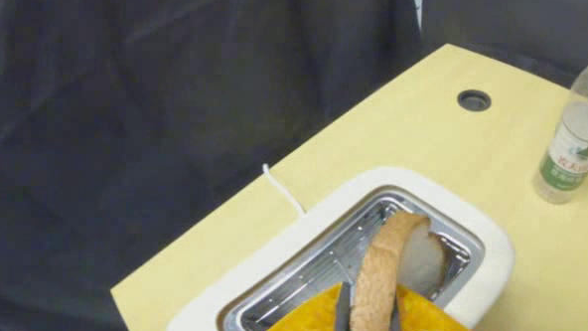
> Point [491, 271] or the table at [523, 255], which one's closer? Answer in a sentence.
The closer one is point [491, 271].
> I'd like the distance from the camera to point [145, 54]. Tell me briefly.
Estimated at 46.7 centimetres.
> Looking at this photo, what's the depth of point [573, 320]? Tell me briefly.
Looks like 20.0 centimetres.
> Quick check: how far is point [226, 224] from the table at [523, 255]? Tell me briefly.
Somewhere around 35.8 centimetres.
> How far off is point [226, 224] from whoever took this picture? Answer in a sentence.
That's 41.1 centimetres.
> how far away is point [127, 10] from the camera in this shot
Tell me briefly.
Somewhere near 40.7 centimetres.
